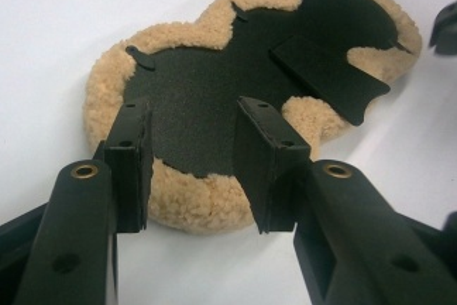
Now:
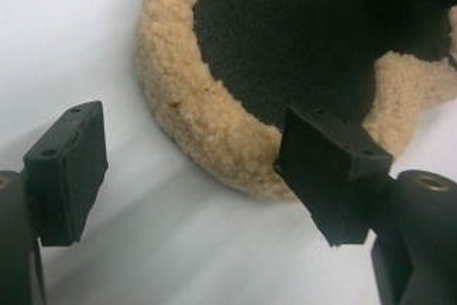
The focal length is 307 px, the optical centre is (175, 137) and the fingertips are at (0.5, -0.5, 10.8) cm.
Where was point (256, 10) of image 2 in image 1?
[175, 85]
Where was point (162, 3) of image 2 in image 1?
[97, 95]
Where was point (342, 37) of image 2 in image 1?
[250, 92]
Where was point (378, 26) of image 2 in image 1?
[281, 77]
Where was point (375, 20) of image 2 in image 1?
[279, 73]
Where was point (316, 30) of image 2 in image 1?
[228, 90]
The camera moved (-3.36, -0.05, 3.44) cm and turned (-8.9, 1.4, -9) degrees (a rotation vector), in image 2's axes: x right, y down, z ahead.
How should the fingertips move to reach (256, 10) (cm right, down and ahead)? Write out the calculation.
In image 1: (175, 85)
Lens distortion: small
Without the rotation = (175, 85) rotated by (8.9, -1.4, 9) degrees = (180, 34)
Disparity in x = 180 − 256 = -76 px
Pixels from centre = 180 − 175 = 5 px
Depth = (focal length × move right − pixels from centre × move ahead) / disparity = (307 × (-3.36) − 5 × 3.44) / (-76) = (-1031.52 − 17.2) / (-76) = -1048.72 / (-76) = 13.8 cm
Right of the camera = (x − centre x) × depth / focal length = (256 − 175) × 13.8 / 307 = 3.6 cm
Down from the camera = (y − centre y) × depth / focal length = (10 − 137) × 13.8 / 307 = -5.7 cm
Offset = (right, down, depth) − fingertips = (3.6, -5.7, 13.8) − (0.5, -0.5, 10.8) = (3.1, -5.2, 3.0) cm
Between the fingers? no
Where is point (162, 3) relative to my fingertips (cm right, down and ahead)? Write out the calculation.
In image 1: (97, 95)
Lens distortion: small
Without the rotation = (97, 95) rotated by (8.9, -1.4, 9) degrees = (98, 32)
Disparity in x = 98 − 162 = -64 px
Pixels from centre = 98 − 175 = -77 px
Depth = (focal length × move right − pixels from centre × move ahead) / disparity = (307 × (-3.36) − (-77) × 3.44) / (-64) = (-1031.52 − (-264.88)) / (-64) = -766.64 / (-64) = 12.0 cm
Right of the camera = (x − centre x) × depth / focal length = (162 − 175) × 12.0 / 307 = -0.5 cm
Down from the camera = (y − centre y) × depth / focal length = (3 − 137) × 12.0 / 307 = -5.2 cm
Offset = (right, down, depth) − fingertips = (-0.5, -5.2, 12.0) − (0.5, -0.5, 10.8) = (-1.0, -4.7, 1.2) cm
Between the fingers? no
